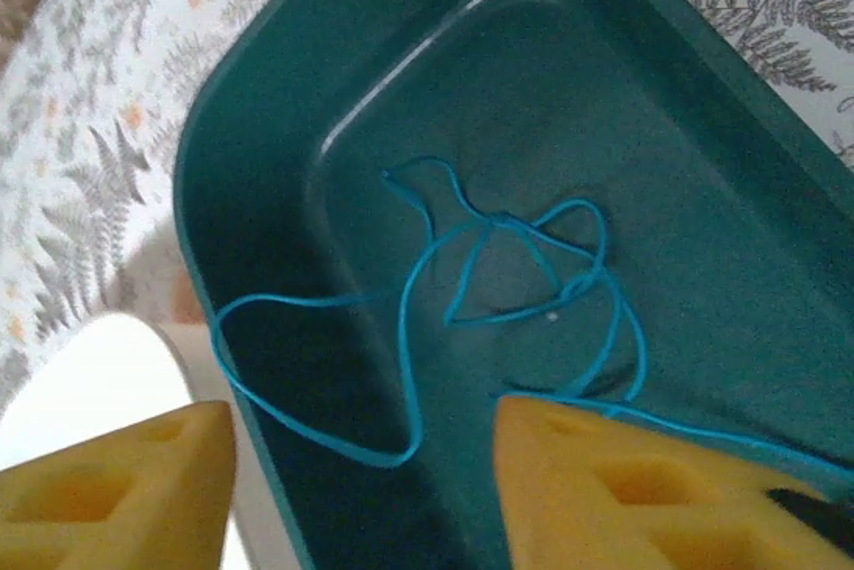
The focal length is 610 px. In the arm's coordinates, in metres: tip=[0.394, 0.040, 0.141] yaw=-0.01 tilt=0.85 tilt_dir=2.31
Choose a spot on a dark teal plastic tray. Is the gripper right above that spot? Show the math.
Dark teal plastic tray: at (473, 22)
Going straight down, the gripper lands at: (600, 354)
Offset right in the image ≈ -0.035 m
Offset up in the image ≈ 0.116 m
Image right, in the arm's axes = (cos(yaw), sin(yaw)) = (cos(-0.01), sin(-0.01)) = (1.000, -0.010)
Image up, in the arm's axes = (-sin(yaw), cos(yaw)) = (0.010, 1.000)
Move = offset right · image right + offset up · image up = -0.035 · (1.000, -0.010) + 0.116 · (0.010, 1.000) = (-0.034, 0.116) m
Goal = tip + move = (0.394, 0.040) + (-0.034, 0.116) = (0.360, 0.156) m
Distance to move = √((-0.034)² + 0.116²) = 0.121 m
Lined up (within 0.02 m)? 0.121 ≥ 0.02, so no
